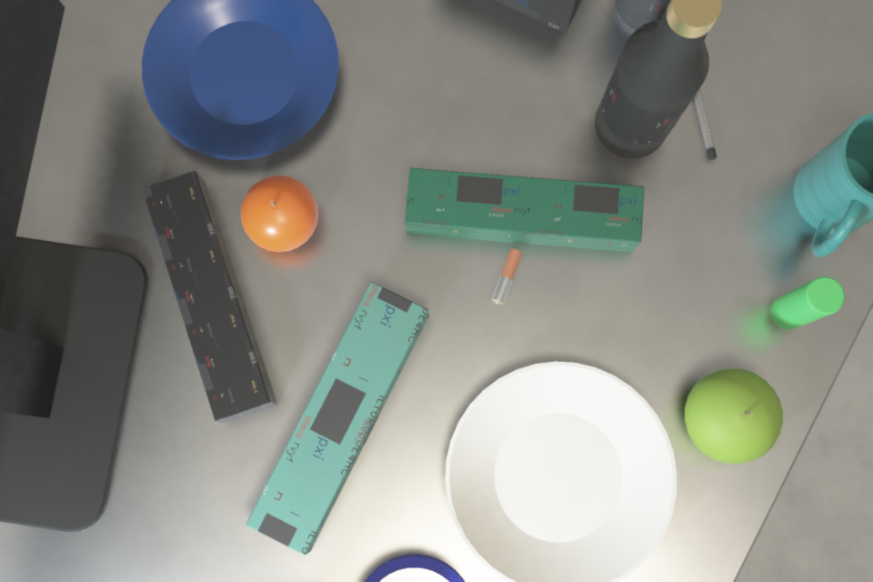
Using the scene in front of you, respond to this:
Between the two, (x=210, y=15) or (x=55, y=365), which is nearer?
(x=55, y=365)

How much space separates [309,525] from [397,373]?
130mm

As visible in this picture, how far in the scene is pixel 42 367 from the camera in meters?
0.810

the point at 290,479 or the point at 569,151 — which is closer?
the point at 290,479

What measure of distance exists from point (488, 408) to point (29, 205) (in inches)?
15.92

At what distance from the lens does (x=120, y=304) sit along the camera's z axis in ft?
2.801

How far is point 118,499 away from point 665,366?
437 mm

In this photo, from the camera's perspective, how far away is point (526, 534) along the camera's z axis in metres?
0.829

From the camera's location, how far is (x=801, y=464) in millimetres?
1644

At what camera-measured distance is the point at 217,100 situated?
88.6 centimetres

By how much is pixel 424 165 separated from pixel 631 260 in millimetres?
183

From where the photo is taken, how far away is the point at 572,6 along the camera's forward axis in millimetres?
847

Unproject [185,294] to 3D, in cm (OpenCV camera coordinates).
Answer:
(-19.1, 0.2, 82.6)

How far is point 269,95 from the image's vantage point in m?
0.887

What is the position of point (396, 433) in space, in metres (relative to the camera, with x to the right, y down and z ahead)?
(-0.032, 0.111, 0.846)

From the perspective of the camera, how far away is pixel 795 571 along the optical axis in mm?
1618

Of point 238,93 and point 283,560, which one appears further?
point 238,93

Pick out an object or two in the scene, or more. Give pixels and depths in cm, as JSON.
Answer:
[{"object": "battery", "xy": [506, 275], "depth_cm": 85.5}, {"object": "pencil", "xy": [705, 125], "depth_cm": 87.8}]
